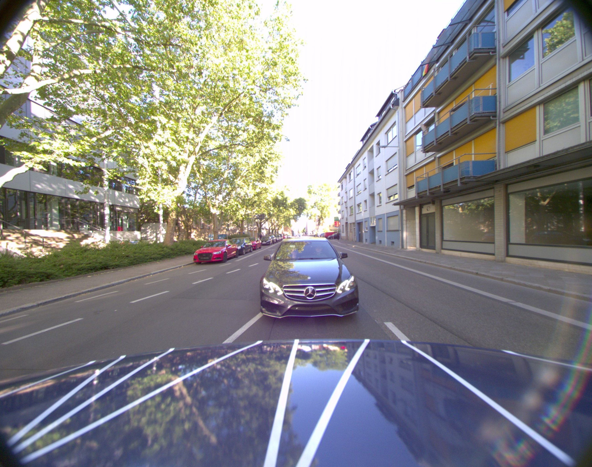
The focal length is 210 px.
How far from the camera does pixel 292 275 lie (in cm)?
391

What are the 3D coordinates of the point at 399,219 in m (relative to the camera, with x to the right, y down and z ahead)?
(8.94, -1.46, 18.22)

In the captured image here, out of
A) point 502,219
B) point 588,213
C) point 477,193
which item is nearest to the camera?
point 502,219

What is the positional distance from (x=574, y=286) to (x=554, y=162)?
3.65 m

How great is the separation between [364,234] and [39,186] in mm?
32615

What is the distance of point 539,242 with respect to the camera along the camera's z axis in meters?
12.7

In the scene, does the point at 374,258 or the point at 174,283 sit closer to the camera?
the point at 174,283

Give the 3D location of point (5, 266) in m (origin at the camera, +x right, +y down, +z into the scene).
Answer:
(-8.94, 0.94, 6.37)

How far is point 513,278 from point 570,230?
37.0 ft

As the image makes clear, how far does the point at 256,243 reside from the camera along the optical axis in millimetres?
22289

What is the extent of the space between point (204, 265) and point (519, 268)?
49.2 ft

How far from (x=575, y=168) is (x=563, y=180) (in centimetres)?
47

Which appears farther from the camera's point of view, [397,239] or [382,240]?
[382,240]

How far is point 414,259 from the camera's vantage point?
39.6ft

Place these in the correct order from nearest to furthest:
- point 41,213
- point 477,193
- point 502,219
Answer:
point 502,219 → point 477,193 → point 41,213

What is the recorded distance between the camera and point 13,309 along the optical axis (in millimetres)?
5229

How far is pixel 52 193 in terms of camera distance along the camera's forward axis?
1811 centimetres

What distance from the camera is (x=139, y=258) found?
11150 mm

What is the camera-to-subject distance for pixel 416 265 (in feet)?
35.3

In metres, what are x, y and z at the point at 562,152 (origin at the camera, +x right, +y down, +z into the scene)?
(8.85, -2.77, 6.93)

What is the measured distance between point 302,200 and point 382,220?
2742 centimetres

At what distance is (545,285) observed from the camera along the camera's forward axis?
19.5 feet
